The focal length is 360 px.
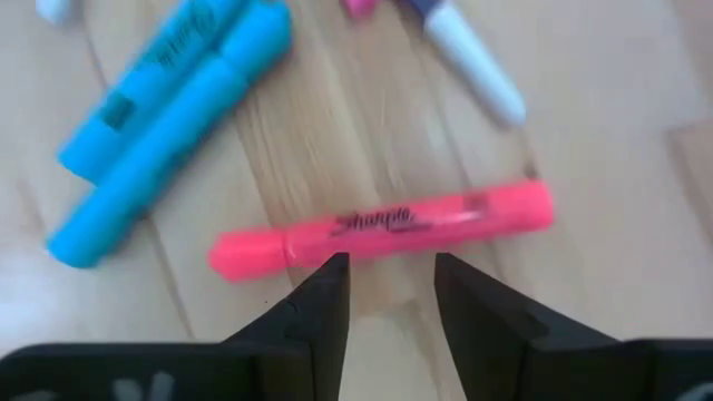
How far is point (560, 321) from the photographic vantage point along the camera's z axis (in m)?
0.06

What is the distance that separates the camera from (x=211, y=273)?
143 millimetres

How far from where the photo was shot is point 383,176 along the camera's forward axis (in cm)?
14.2

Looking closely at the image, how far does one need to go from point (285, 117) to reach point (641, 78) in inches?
5.51

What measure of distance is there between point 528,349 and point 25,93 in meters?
0.20

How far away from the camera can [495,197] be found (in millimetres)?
126

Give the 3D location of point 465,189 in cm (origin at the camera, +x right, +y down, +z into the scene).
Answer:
(4.2, -0.5, 14.1)

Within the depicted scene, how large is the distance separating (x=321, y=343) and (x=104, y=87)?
0.14 metres

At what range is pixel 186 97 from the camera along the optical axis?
0.13 metres

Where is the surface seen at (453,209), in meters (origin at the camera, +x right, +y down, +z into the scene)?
(0.033, 0.003, 0.125)

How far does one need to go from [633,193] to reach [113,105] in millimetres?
197

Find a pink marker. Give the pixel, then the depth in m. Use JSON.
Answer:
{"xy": [383, 241], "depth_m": 0.126}

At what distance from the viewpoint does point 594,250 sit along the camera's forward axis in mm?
139

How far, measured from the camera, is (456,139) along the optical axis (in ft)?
0.46

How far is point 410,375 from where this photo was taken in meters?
0.14
